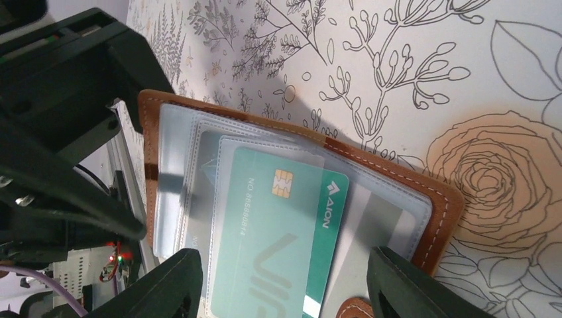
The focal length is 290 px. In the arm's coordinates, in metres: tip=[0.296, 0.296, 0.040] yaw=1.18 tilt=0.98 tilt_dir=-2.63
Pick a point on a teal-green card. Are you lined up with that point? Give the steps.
Teal-green card: pixel (285, 197)
Where the gripper would land if lowered straight down: (331, 253)
Gap right in the image ≈ -0.015 m
Gap up in the image ≈ 0.021 m
Image right, in the arm's axes = (cos(yaw), sin(yaw)) = (cos(1.18), sin(1.18)) = (0.381, 0.925)
Image up, in the arm's axes = (-sin(yaw), cos(yaw)) = (-0.925, 0.381)
Move = gap right × image right + gap up × image up = -0.015 × (0.381, 0.925) + 0.021 × (-0.925, 0.381) = (-0.025, -0.006) m
Target = tip + move = (0.296, 0.296) + (-0.025, -0.006) = (0.271, 0.290) m
Length of the move = √((-0.025)² + (-0.006)²) = 0.026 m
Lined up (within 0.02 m)? 0.026 ≥ 0.02, so no
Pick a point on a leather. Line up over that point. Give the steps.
Leather: pixel (447, 201)
Where the gripper would land if lowered straight down: (331, 253)
Gap right in the image ≈ 0.040 m
Gap up in the image ≈ 0.020 m
Image right, in the arm's axes = (cos(yaw), sin(yaw)) = (cos(1.18), sin(1.18)) = (0.381, 0.925)
Image up, in the arm's axes = (-sin(yaw), cos(yaw)) = (-0.925, 0.381)
Move = gap right × image right + gap up × image up = 0.040 × (0.381, 0.925) + 0.020 × (-0.925, 0.381) = (-0.003, 0.045) m
Target = tip + move = (0.296, 0.296) + (-0.003, 0.045) = (0.293, 0.341) m
Length of the move = √((-0.003)² + 0.045²) = 0.045 m
Already lined up (within 0.02 m)? 0.045 ≥ 0.02, so no
